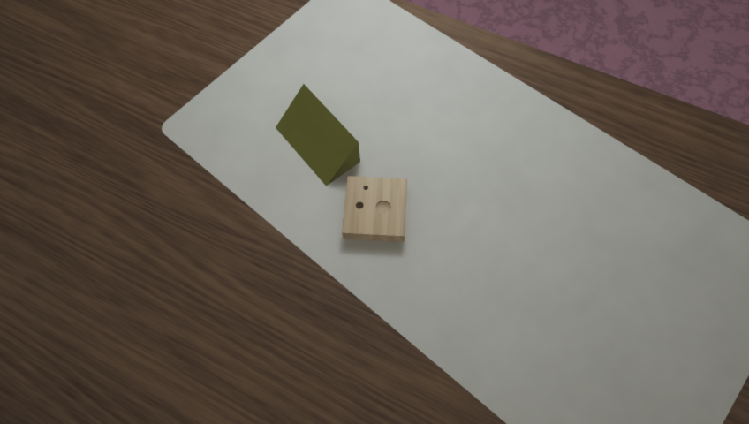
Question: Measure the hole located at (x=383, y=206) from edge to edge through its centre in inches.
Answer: 0.6

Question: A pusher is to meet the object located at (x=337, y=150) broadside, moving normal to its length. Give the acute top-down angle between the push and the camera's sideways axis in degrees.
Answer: 36

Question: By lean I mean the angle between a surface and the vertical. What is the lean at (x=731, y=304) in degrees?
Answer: 90

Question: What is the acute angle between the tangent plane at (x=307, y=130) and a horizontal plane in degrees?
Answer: 41

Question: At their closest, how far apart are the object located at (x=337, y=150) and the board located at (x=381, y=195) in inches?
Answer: 0.5

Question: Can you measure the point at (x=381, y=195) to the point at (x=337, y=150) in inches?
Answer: 2.8

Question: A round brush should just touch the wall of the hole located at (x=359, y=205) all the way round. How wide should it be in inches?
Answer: 0.3

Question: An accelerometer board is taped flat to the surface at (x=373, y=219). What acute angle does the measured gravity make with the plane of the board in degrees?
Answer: 90

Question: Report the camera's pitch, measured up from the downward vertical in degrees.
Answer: 24

